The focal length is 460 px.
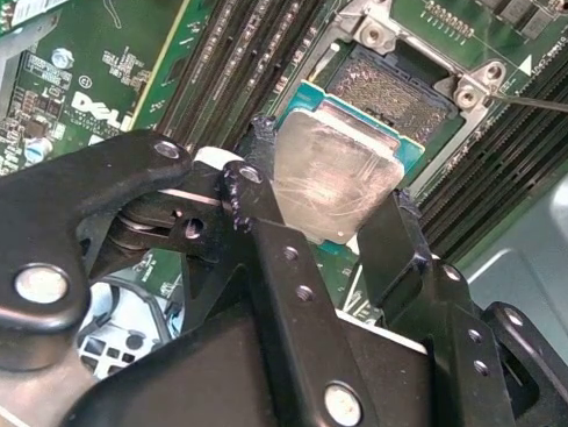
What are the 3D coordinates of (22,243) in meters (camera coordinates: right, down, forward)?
(-0.036, 0.004, 0.063)

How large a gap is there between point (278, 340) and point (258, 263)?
17 millimetres

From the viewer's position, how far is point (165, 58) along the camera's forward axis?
14.9cm

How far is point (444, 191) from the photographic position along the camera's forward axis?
8.32 inches

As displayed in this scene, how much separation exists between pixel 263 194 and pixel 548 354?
7.5cm

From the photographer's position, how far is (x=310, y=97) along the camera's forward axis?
0.436 ft

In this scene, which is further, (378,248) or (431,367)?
(378,248)

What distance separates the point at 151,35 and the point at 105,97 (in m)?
0.034

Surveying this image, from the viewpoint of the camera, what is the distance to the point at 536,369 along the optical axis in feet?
0.322

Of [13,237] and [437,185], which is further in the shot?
[437,185]

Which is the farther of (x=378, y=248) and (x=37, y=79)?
(x=37, y=79)

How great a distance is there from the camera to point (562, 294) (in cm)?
18.5

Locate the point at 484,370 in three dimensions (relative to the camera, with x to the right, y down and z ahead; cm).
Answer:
(3.7, 2.9, 8.4)

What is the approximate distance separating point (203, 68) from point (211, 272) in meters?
0.104

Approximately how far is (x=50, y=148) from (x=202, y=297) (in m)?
0.143

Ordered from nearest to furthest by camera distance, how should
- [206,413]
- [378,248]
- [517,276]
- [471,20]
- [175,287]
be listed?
[206,413]
[378,248]
[471,20]
[517,276]
[175,287]

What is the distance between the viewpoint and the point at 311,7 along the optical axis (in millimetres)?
166

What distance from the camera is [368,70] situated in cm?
17.7

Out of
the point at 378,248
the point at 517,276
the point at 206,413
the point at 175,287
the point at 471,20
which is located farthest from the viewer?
the point at 175,287

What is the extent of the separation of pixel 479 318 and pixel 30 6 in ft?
0.450

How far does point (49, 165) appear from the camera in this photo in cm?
8.0

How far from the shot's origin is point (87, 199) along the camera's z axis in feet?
0.254

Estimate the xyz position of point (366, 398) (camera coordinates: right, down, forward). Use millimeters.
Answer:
(12, 26, 64)
